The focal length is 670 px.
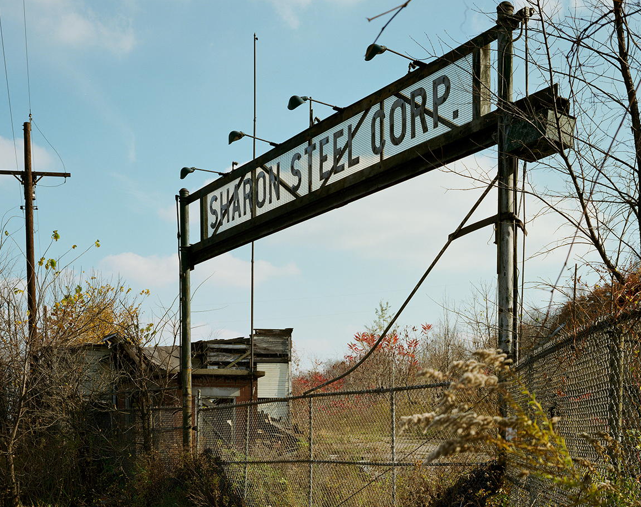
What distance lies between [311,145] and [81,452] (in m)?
8.31

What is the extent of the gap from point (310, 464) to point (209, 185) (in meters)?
5.38

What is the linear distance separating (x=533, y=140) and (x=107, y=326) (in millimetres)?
19452

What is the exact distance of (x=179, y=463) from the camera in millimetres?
11465

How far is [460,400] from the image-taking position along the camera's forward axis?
2480 millimetres

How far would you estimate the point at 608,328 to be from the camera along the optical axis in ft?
12.1

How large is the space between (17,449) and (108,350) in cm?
386

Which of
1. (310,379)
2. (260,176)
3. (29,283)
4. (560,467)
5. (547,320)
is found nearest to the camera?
(560,467)

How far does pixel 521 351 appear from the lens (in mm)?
6292

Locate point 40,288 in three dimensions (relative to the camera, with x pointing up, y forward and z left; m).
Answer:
(-0.84, 16.14, 6.67)

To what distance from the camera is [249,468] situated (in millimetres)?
10158

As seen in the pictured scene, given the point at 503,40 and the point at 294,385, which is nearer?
the point at 503,40

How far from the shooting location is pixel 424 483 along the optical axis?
22.5 feet

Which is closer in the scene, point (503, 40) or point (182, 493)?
point (503, 40)

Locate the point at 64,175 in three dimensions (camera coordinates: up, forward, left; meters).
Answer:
(2.28, 20.06, 7.53)

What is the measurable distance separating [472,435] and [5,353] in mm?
12903

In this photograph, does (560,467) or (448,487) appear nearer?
(560,467)

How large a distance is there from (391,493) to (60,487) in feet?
26.2

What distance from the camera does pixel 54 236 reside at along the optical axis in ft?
64.8

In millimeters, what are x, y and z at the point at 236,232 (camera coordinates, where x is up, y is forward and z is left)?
(342, 11204, 1399)

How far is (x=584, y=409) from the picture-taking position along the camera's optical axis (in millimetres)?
4122

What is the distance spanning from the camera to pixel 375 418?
31.9ft

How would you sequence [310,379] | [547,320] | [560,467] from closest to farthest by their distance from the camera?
[560,467], [547,320], [310,379]
